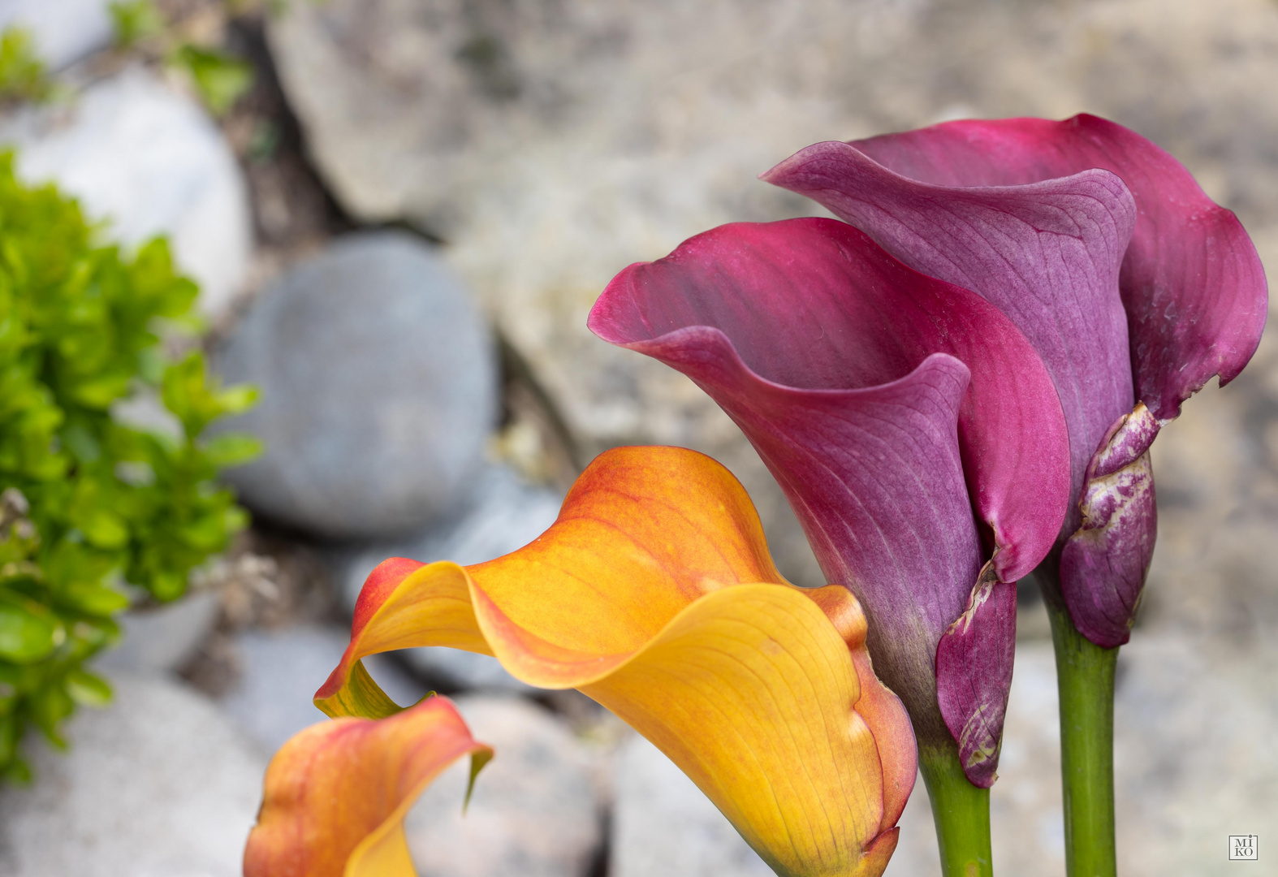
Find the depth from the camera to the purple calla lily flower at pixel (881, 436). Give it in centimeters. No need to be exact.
Roughly 19 cm.
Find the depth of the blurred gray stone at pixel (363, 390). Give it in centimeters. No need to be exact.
Roughly 47 cm.
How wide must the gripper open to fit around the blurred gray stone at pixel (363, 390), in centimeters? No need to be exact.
Roughly 10 cm.
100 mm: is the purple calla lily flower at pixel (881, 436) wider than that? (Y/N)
N.
